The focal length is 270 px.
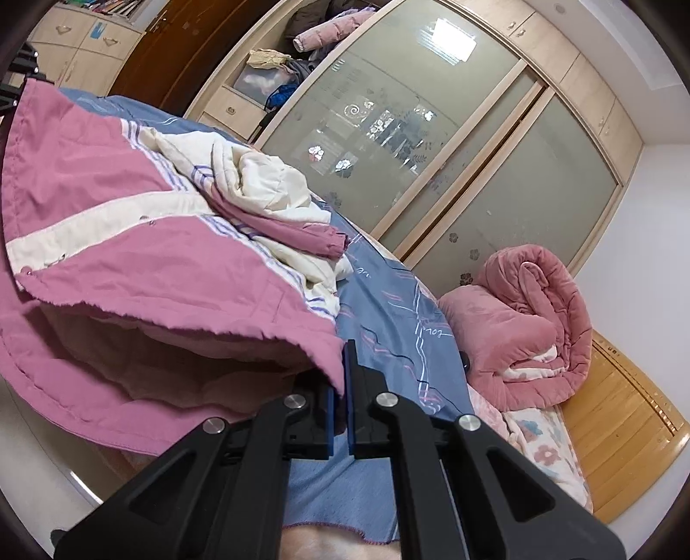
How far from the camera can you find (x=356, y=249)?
0.902 m

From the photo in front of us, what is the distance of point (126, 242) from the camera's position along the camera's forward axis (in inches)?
7.72

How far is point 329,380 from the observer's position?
0.260 feet

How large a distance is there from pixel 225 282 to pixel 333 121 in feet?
3.960

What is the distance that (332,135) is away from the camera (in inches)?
46.51

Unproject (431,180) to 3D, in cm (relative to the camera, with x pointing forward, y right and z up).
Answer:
(119.6, 42.5, 48.8)

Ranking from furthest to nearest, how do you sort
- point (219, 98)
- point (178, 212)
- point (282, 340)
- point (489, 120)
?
point (219, 98), point (489, 120), point (178, 212), point (282, 340)

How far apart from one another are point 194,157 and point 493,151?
1.339m

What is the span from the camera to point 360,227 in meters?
1.297

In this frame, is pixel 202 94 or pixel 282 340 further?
pixel 202 94

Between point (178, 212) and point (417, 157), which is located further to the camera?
point (417, 157)

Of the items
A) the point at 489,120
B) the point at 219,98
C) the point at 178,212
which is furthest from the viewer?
the point at 219,98

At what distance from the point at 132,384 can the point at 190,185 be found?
1.219 feet

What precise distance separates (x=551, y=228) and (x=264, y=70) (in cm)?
188.1

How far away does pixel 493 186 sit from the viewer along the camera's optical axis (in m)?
1.136

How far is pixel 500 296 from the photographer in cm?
83.9

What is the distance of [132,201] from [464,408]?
65.0 cm

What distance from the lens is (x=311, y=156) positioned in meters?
1.226

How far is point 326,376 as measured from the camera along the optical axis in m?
0.080

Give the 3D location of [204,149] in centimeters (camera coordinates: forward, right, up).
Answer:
(40.3, -25.9, 24.3)

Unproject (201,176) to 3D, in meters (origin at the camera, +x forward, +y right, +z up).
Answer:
(0.374, -0.238, 0.173)

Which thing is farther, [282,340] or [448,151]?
[448,151]

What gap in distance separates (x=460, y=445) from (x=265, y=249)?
0.370 metres
